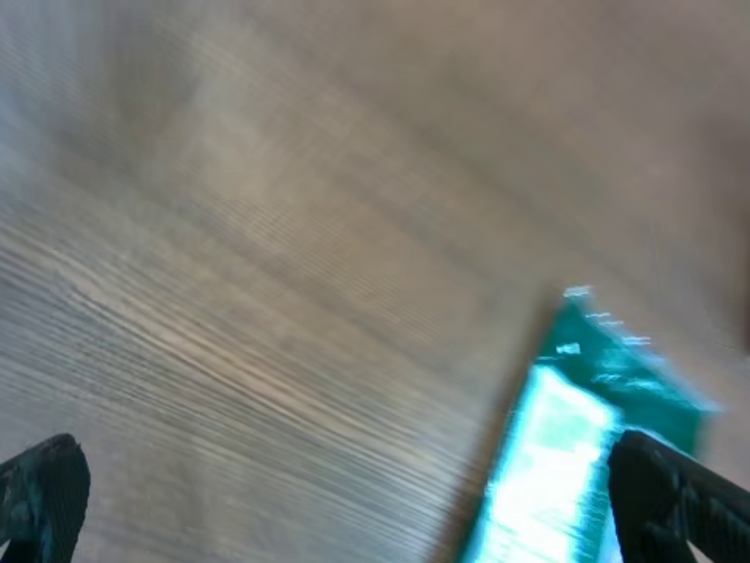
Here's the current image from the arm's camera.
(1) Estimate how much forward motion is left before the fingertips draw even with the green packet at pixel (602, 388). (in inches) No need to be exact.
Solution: 6 inches.
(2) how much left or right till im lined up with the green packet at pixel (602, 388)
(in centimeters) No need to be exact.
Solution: 14 centimeters right.
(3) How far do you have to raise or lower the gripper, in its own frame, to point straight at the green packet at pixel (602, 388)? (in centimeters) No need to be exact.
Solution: 10 centimeters down.
